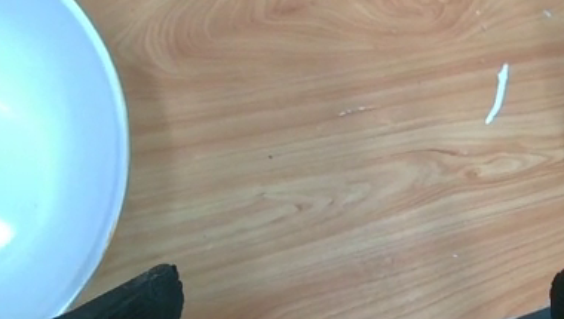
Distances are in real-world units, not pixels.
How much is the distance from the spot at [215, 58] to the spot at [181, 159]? About 4.9 cm, straight-line.
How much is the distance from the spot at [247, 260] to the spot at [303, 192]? About 4.0 cm, straight-line.
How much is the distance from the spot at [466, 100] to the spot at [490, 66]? About 2.3 cm, straight-line.
